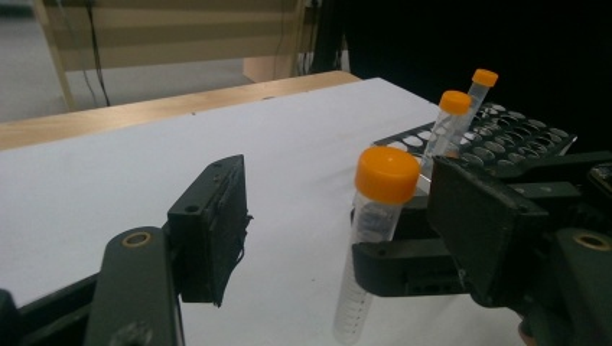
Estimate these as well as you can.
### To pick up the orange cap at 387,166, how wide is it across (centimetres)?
2.1

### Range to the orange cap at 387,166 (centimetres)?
10.7

